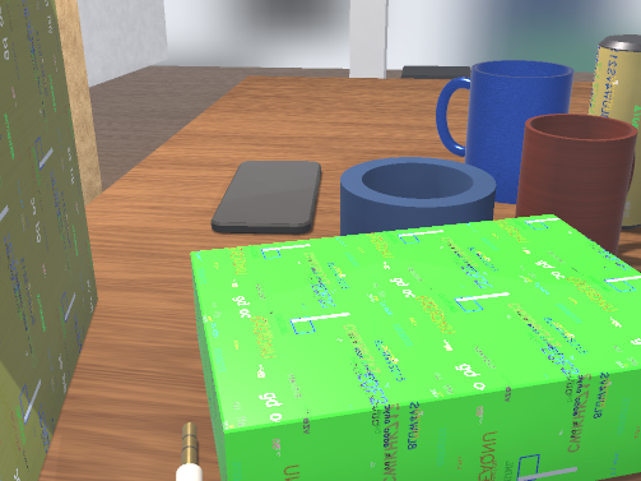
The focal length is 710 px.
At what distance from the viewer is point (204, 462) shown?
0.994ft

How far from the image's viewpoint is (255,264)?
14.04 inches

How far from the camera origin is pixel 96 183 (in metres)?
1.199

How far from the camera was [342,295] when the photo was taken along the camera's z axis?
32.7 cm

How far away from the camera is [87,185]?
45.97 inches

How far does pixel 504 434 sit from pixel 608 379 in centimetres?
4.5

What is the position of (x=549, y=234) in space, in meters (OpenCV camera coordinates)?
(0.125, -0.004, 0.390)

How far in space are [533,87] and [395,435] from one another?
1.199 ft

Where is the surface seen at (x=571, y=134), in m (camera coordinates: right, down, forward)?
(0.165, -0.070, 0.473)

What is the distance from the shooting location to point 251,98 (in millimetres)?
946

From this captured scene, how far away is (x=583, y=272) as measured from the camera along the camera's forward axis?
0.347 meters

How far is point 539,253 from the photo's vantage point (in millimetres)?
367

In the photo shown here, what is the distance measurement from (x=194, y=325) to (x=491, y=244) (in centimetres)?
17.1

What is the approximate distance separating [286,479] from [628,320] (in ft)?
0.524

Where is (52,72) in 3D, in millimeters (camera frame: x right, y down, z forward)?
(-134, -84, 352)

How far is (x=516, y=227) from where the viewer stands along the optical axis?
1.307ft
